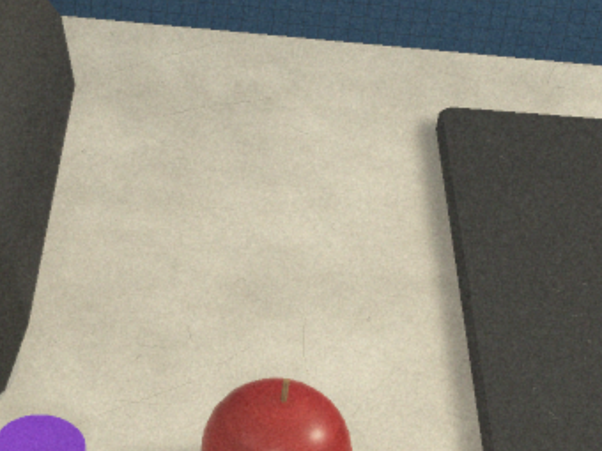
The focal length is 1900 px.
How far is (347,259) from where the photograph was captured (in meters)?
0.90

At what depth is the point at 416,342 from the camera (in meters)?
0.86

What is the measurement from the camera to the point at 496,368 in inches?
32.75

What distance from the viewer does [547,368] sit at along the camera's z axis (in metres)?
0.84
